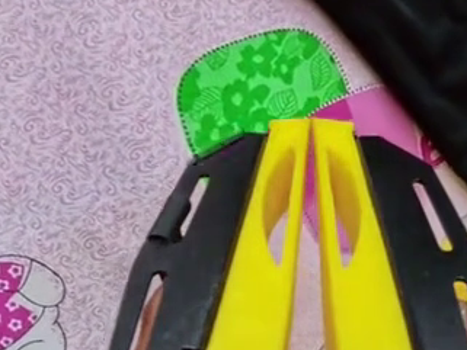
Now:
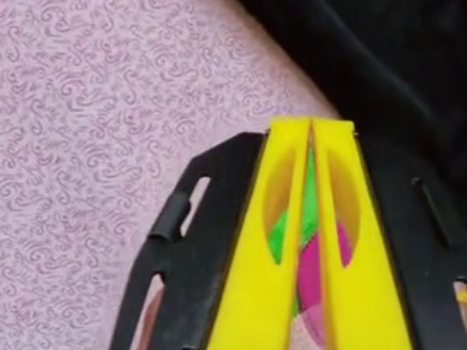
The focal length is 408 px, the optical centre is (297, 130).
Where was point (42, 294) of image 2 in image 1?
[34, 166]
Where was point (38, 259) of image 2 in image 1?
[31, 129]
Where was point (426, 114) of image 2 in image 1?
[410, 14]
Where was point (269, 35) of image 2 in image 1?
out of view
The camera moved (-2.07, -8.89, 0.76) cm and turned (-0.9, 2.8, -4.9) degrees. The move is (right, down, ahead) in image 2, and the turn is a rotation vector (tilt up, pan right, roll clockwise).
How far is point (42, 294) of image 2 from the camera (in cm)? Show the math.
Match in image 1: (34, 166)
Lens distortion: too large to triangulate
Depth by eye ~ 19.5 cm
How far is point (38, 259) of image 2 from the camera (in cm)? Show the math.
Match in image 1: (31, 129)
Lens distortion: too large to triangulate
Depth by eye ~ 19.3 cm
